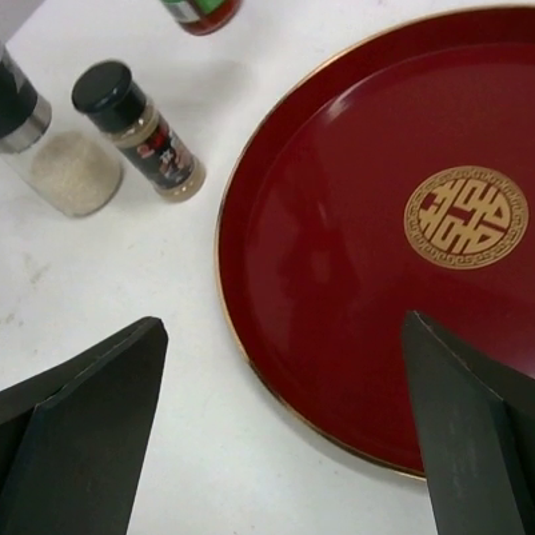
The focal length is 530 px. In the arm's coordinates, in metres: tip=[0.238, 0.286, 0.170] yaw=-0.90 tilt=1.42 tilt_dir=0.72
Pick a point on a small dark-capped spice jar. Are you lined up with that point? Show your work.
Small dark-capped spice jar: at (106, 94)
Going straight down, the gripper lands at: (382, 435)
Offset right in the picture ≈ -0.127 m
Offset up in the picture ≈ 0.184 m
Picture right, in the arm's axes = (cos(yaw), sin(yaw)) = (cos(-0.90), sin(-0.90)) = (0.622, -0.783)
Picture up, in the arm's axes = (-sin(yaw), cos(yaw)) = (0.783, 0.622)
Move = offset right * picture right + offset up * picture up = -0.127 * (0.622, -0.783) + 0.184 * (0.783, 0.622) = (0.065, 0.214) m
Goal = tip + move = (0.238, 0.286) + (0.065, 0.214) = (0.303, 0.500) m
Distance to move = sqrt(0.065^2 + 0.214^2) = 0.224 m
Lined up (within 0.02 m)? 0.224 >= 0.02, so no
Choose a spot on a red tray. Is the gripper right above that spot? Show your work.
Red tray: at (500, 172)
Going straight down, the gripper lands at: (382, 435)
Offset right in the picture ≈ 0.088 m
Offset up in the picture ≈ 0.146 m
Picture right, in the arm's axes = (cos(yaw), sin(yaw)) = (cos(-0.90), sin(-0.90)) = (0.622, -0.783)
Picture up, in the arm's axes = (-sin(yaw), cos(yaw)) = (0.783, 0.622)
Move = offset right * picture right + offset up * picture up = 0.088 * (0.622, -0.783) + 0.146 * (0.783, 0.622) = (0.169, 0.022) m
Goal = tip + move = (0.238, 0.286) + (0.169, 0.022) = (0.407, 0.308) m
Distance to move = sqrt(0.169^2 + 0.022^2) = 0.170 m
Lined up (within 0.02 m)? 0.170 >= 0.02, so no
